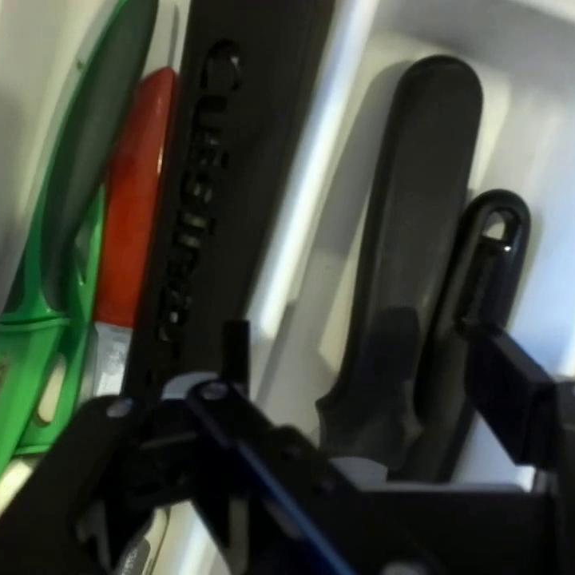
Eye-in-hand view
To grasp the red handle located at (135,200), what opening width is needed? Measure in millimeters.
17

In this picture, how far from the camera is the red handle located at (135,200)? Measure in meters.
0.195

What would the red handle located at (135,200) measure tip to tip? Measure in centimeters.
8.3

